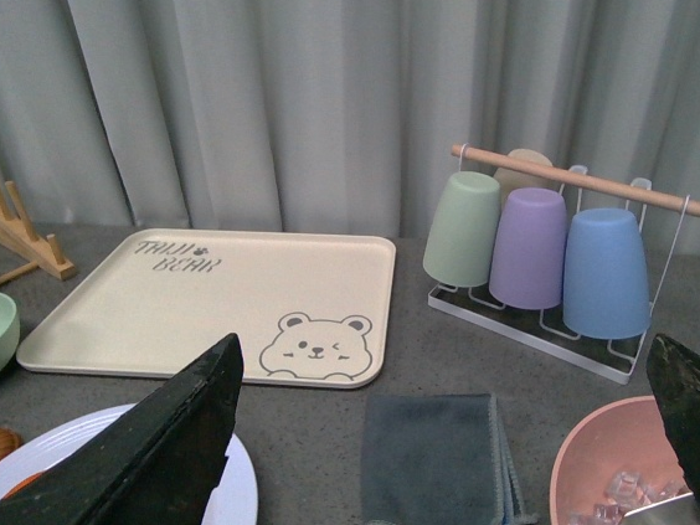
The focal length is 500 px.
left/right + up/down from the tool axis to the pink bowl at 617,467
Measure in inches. Right 6.1 inches and down 10.1 inches
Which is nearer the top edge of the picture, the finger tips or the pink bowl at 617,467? The finger tips
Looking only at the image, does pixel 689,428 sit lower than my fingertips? Yes
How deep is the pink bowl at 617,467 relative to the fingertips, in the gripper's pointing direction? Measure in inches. 6.0 inches
